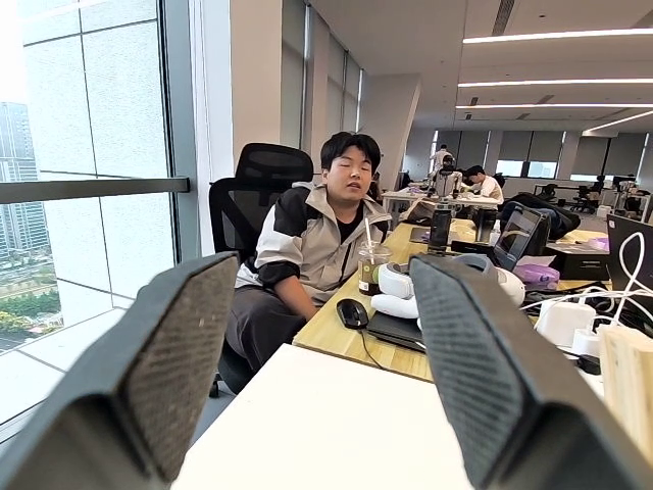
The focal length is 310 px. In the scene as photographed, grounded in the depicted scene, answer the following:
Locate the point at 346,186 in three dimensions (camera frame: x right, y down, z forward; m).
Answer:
(0.073, -0.225, 1.045)

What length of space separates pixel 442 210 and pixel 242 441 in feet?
3.929

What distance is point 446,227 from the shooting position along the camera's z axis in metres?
1.334

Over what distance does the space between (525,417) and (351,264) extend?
1.076m

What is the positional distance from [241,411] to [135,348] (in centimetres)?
42.5

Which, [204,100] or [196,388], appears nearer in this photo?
[196,388]

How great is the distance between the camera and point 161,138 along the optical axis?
1.561 meters

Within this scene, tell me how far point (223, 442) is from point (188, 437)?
37.0 cm

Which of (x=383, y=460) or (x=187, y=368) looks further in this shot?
(x=383, y=460)

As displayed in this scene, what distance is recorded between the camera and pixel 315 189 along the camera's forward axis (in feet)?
3.614

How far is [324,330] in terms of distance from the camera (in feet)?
2.153

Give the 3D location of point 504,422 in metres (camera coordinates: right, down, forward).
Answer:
(0.031, 0.029, 0.053)

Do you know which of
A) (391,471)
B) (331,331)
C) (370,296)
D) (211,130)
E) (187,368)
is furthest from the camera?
(211,130)

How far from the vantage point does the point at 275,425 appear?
0.402 meters

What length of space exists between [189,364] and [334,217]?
38.83 inches

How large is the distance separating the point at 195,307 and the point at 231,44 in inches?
63.76

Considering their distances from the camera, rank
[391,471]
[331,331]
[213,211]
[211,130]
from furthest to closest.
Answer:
[211,130] → [213,211] → [331,331] → [391,471]

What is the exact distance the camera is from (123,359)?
5.3cm

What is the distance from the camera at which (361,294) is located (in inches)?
33.17

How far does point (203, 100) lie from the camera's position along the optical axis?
4.763ft

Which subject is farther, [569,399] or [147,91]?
[147,91]

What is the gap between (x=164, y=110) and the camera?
151.8cm

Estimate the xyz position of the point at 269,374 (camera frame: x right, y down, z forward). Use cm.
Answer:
(-8.9, 19.7, 50.0)
